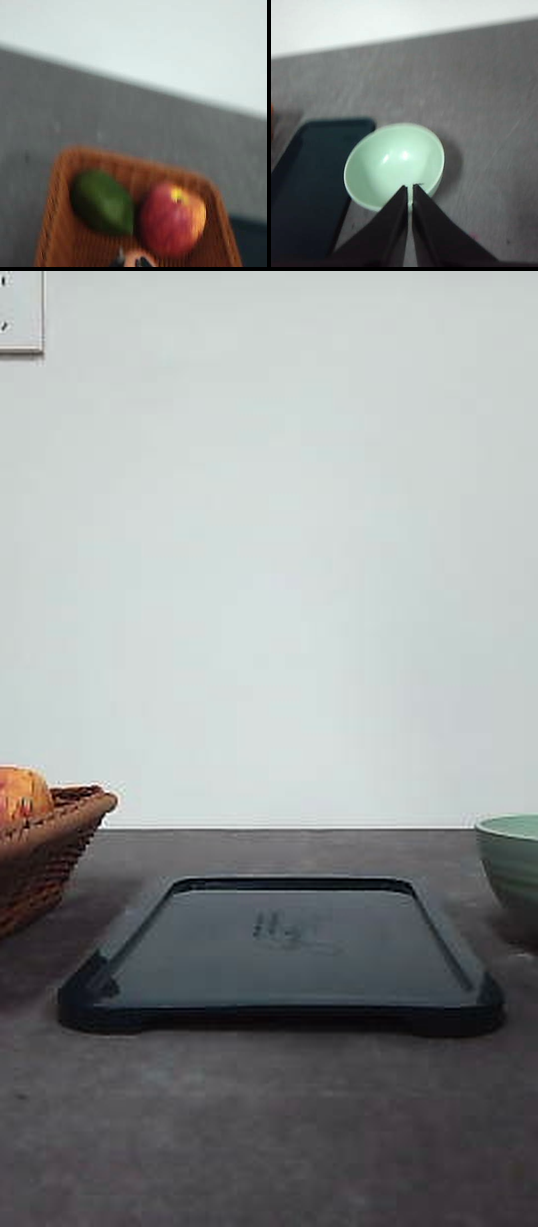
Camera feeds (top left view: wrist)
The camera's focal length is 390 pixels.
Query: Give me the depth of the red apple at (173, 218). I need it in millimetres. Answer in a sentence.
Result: Looking through the camera, the red apple at (173, 218) is about 388 millimetres away.
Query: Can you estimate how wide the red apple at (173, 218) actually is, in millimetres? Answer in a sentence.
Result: The red apple at (173, 218) is roughly 68 millimetres across.
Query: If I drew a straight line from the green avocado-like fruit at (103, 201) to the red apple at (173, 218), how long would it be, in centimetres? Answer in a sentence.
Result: Between the green avocado-like fruit at (103, 201) and the red apple at (173, 218), the distance is 7.4 centimetres.
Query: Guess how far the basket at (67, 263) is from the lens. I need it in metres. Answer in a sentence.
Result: From the lens, the basket at (67, 263) is about 0.379 metres away.
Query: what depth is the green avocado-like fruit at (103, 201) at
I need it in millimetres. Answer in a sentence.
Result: From the viewpoint of this photo, the green avocado-like fruit at (103, 201) is 399 millimetres away.
